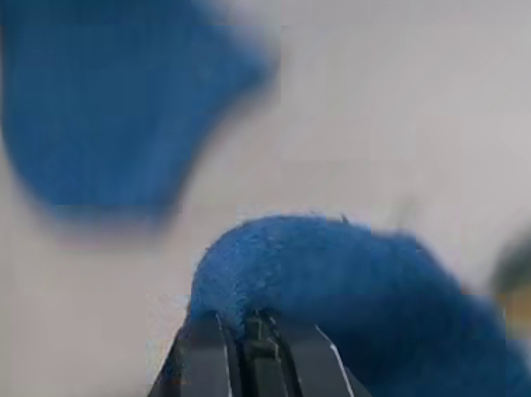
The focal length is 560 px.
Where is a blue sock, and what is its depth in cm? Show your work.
Location: (124, 69)
Opposite edges: (2, 76), (263, 76)
Span in pixels = 263 − 2 = 261 px
Actual span ≈ 8.1 cm
Depth = focal length × actual span / span in pixels = 560 × 8.1 / 261 = 17.4 cm
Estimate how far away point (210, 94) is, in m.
0.17
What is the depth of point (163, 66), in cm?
17.0
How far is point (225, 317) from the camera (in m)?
0.09
